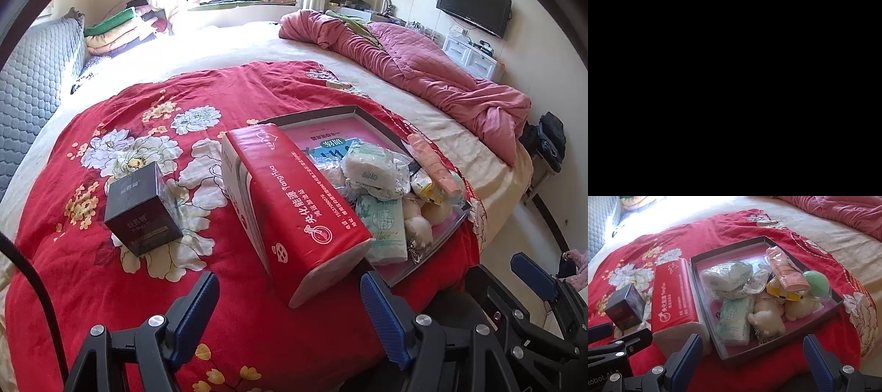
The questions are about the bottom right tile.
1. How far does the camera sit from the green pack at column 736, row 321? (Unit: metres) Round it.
0.22 m
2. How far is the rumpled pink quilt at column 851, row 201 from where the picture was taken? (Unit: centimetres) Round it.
59 cm
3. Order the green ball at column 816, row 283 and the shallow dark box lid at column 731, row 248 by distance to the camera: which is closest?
the green ball
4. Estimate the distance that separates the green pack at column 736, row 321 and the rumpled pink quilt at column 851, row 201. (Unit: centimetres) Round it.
76 cm
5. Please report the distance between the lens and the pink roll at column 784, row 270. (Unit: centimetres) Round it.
23 cm
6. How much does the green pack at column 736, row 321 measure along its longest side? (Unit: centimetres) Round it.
7 cm
